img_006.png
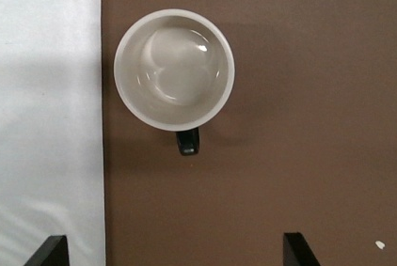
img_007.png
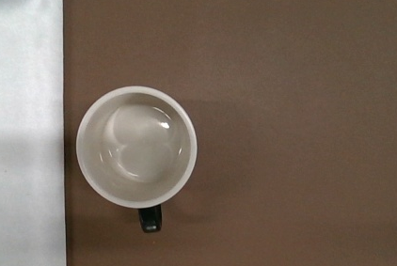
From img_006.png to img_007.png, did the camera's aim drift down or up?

up

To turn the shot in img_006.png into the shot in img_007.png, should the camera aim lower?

no

